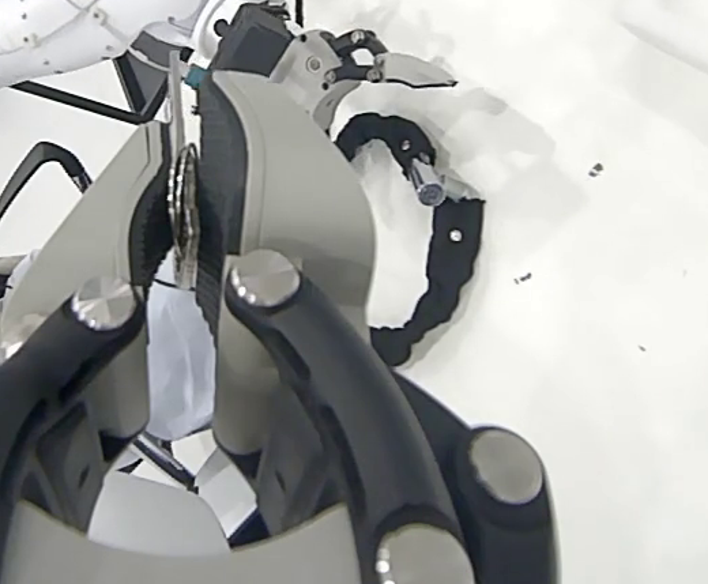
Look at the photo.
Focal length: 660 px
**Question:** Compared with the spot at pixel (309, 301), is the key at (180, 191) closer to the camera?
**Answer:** no

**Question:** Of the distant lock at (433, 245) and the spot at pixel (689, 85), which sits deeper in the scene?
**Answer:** Of the distant lock at (433, 245) and the spot at pixel (689, 85), the camera is farther from the distant lock at (433, 245).

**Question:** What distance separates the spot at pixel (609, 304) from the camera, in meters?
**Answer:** Relative to the camera, the spot at pixel (609, 304) sits at a depth of 0.431 m.

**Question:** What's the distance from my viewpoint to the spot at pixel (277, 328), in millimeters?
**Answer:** The estimated depth of the spot at pixel (277, 328) from the camera is 82 mm.

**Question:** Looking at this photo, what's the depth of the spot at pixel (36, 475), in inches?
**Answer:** Looking through the camera, the spot at pixel (36, 475) is about 2.9 in away.

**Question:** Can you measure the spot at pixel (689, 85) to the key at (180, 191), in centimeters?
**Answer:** The Euclidean distance from the spot at pixel (689, 85) to the key at (180, 191) measures 38.4 cm.

